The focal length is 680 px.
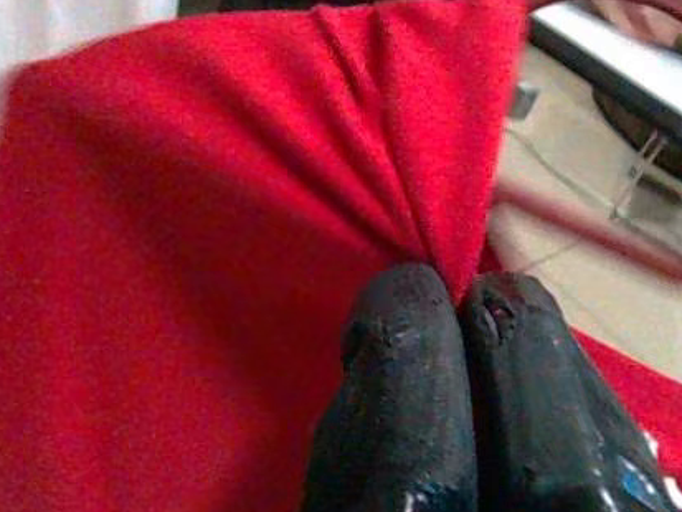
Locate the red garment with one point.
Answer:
(246, 278)

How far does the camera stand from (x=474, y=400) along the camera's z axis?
0.073 m

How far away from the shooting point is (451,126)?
103mm

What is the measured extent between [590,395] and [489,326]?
16 mm

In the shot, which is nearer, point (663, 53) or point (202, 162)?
point (202, 162)

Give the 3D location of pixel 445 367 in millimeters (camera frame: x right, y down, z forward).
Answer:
(11, 11, 68)

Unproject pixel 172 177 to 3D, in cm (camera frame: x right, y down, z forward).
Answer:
(-2.8, -1.3, 11.4)

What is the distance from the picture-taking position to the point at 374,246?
0.103 m

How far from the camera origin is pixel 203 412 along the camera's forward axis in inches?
4.65

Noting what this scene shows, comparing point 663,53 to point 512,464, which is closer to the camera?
point 512,464

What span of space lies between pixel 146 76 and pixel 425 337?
0.238 feet

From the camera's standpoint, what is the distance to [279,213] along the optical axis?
10.9cm

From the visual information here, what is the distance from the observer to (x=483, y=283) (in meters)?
0.088

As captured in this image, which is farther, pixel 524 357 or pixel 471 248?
pixel 471 248

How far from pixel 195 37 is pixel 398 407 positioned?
0.269 feet

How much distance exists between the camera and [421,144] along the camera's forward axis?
0.102 meters

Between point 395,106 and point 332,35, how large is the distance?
0.064 feet

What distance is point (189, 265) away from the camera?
0.118 meters
